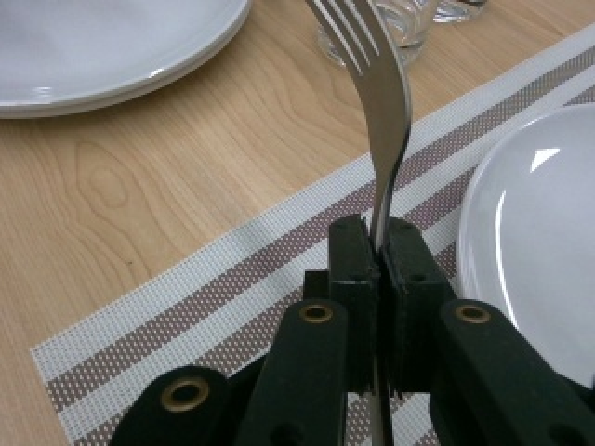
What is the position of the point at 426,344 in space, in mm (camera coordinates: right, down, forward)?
(25, 23, 74)

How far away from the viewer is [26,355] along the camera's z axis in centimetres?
14.8

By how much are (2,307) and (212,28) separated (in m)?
0.153

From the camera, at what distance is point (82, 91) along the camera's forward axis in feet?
0.588

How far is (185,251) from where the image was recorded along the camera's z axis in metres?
0.168

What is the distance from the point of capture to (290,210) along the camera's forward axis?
0.583ft

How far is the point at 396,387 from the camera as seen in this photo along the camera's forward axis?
3.05 inches

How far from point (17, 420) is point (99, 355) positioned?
0.094ft

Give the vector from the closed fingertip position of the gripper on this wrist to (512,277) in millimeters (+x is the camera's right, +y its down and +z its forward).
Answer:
(68, 14, 45)

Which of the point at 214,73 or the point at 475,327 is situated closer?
the point at 475,327

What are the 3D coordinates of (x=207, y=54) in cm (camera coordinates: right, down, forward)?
(-4.4, -8.3, 20.3)

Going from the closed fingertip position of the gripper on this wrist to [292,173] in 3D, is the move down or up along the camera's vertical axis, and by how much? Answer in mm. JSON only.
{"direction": "up", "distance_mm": 31}

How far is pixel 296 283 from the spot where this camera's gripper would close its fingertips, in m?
0.055

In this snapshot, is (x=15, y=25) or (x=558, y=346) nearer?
(x=558, y=346)

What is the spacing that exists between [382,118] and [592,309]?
0.428ft

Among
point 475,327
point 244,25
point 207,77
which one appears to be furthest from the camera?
point 244,25

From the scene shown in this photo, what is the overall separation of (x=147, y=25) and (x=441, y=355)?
237 mm

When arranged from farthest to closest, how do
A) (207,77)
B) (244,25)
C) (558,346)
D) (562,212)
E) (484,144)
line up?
1. (244,25)
2. (207,77)
3. (484,144)
4. (562,212)
5. (558,346)

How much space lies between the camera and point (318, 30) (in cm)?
23.9

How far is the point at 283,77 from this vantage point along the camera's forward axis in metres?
0.222

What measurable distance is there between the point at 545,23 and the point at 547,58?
3.8 centimetres

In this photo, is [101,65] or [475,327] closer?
[475,327]

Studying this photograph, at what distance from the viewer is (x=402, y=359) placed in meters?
0.075

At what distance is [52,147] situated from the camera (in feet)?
0.644

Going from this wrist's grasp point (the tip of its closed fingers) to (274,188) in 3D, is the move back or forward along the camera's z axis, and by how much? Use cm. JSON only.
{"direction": "forward", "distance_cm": 7.3}

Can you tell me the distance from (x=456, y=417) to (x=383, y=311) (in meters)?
0.025

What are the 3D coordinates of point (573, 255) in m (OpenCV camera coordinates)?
(0.118, 0.014, 0.162)
